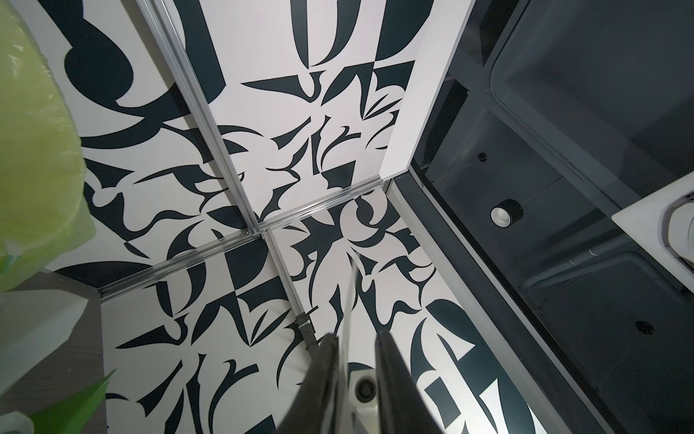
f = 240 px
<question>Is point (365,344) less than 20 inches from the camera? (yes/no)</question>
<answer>No.</answer>
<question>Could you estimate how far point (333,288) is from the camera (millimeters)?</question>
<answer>804 millimeters.</answer>
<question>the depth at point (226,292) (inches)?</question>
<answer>29.9 inches.</answer>
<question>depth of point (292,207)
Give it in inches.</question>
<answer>34.9 inches.</answer>
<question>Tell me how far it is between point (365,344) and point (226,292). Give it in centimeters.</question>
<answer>45.8 centimeters.</answer>
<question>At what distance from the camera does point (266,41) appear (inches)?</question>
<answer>17.1 inches.</answer>
